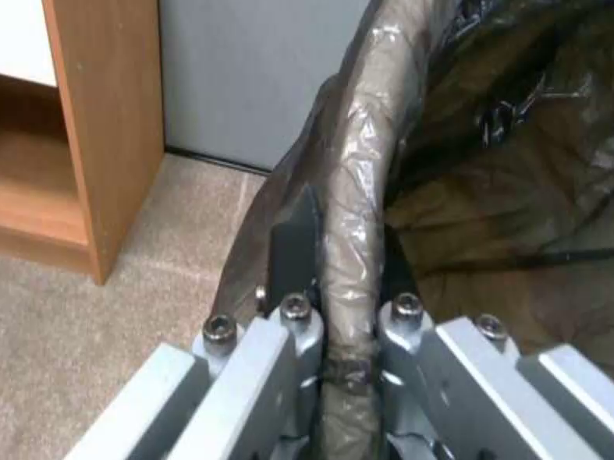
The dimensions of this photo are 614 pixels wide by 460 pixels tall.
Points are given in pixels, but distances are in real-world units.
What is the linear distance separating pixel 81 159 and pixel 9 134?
31.4 cm

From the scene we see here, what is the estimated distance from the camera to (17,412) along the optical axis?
0.471 metres

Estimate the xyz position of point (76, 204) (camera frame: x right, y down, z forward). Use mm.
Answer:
(-379, -31, 605)

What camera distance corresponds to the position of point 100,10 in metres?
0.482

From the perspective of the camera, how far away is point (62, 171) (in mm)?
641

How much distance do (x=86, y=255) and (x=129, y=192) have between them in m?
0.109

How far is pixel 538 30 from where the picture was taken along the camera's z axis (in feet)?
0.588

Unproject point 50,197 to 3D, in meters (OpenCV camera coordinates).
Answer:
(-0.422, -0.040, 0.603)

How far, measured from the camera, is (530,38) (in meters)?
0.181

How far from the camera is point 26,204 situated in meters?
0.586

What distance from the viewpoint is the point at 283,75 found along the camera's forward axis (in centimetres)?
73.1

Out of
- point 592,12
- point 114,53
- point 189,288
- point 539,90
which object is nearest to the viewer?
point 592,12

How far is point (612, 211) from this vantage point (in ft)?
0.668

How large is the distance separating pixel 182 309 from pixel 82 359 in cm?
15.0

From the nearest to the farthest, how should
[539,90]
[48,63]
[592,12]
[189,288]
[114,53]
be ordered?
[592,12] → [539,90] → [48,63] → [114,53] → [189,288]

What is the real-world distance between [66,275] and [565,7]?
0.674 m

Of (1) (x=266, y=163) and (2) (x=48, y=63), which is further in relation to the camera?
(1) (x=266, y=163)

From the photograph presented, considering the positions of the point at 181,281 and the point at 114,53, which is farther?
the point at 181,281

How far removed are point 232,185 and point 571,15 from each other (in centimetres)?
68.9

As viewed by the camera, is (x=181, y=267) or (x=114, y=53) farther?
(x=181, y=267)

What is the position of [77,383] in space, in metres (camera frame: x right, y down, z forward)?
(-0.314, 0.157, 0.508)

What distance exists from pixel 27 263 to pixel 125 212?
0.161 metres

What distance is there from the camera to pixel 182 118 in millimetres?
787
